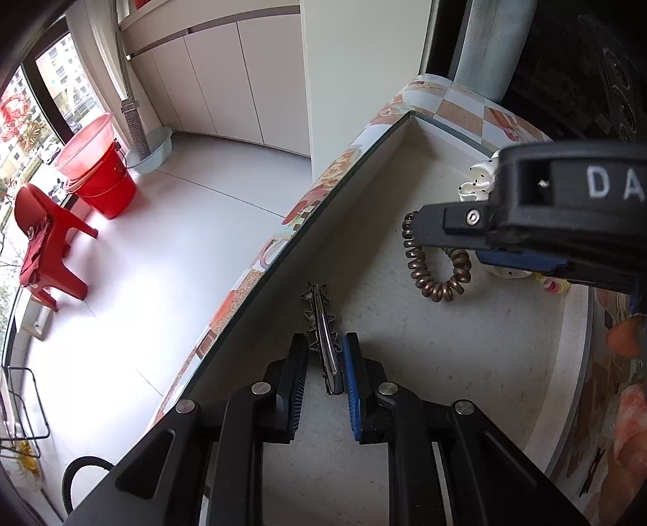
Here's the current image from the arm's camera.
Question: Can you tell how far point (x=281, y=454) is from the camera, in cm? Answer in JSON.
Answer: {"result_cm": 10.9}

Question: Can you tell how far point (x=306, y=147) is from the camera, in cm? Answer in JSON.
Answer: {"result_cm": 84.2}

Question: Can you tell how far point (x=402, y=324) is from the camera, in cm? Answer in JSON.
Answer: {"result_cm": 13.7}

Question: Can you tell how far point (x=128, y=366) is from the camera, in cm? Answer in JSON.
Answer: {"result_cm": 65.8}

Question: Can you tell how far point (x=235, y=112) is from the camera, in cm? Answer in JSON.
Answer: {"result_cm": 79.8}

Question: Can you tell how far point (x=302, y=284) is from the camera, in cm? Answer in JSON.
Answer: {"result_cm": 14.4}

